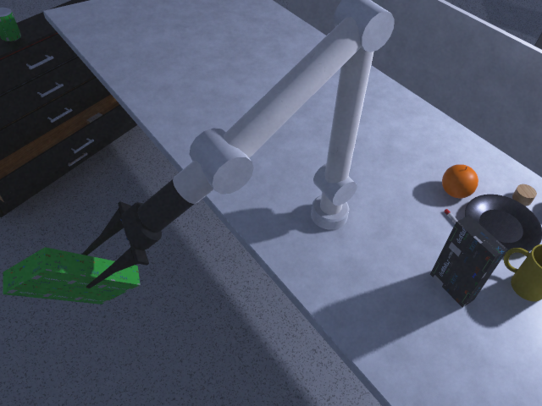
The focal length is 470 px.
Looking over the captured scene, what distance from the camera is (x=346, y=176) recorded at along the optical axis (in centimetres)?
94.5

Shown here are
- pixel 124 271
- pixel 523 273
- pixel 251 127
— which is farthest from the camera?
pixel 523 273

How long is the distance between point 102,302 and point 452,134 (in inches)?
39.04

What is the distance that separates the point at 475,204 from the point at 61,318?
1593 millimetres

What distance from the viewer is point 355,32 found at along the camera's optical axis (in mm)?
687

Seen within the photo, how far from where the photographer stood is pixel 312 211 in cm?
104.2

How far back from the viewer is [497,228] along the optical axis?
3.434ft

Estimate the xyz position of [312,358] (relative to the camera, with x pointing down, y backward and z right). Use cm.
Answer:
(59.6, -178.3, 16.2)

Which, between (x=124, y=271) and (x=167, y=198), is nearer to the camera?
(x=167, y=198)

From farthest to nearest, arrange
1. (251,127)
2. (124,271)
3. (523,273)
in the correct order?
1. (523,273)
2. (124,271)
3. (251,127)

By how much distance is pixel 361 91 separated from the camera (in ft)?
2.581

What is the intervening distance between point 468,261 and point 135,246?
58.6cm

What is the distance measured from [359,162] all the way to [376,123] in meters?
0.177

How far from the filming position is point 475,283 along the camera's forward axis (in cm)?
85.1

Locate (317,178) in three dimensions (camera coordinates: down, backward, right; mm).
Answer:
(-53, -980, 98)

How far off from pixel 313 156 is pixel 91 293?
0.642 metres

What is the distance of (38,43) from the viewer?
77.46 inches

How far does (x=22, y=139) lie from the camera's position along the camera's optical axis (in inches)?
82.95

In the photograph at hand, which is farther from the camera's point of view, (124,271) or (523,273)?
(523,273)

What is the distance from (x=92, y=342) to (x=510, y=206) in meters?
1.536

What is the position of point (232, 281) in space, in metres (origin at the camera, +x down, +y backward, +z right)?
(0.335, -2.008, -0.163)

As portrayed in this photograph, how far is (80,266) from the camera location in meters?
0.711
